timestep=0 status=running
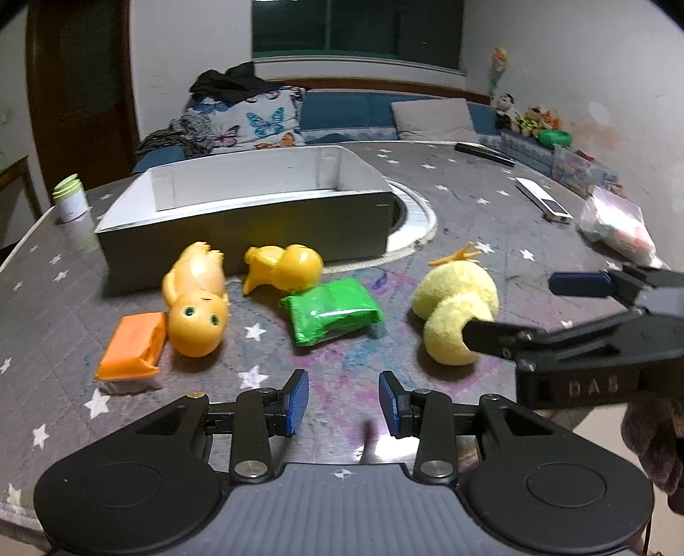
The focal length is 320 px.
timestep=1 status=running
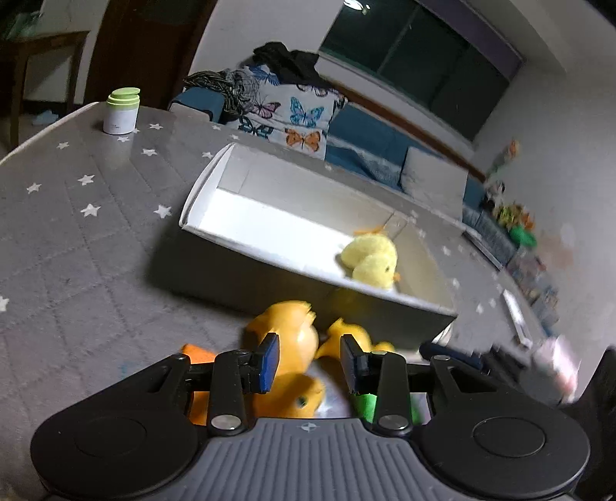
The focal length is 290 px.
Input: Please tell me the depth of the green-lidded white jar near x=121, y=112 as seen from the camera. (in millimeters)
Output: 335 mm
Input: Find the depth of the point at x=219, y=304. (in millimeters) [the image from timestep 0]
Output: 200 mm
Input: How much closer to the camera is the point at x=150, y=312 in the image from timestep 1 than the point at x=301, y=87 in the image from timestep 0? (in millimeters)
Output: 1352 mm
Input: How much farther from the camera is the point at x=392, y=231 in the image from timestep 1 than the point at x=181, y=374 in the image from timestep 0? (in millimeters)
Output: 215 mm
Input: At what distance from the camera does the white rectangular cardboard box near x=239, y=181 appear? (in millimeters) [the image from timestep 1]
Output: 349 mm
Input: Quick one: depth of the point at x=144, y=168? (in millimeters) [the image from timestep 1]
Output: 329 mm
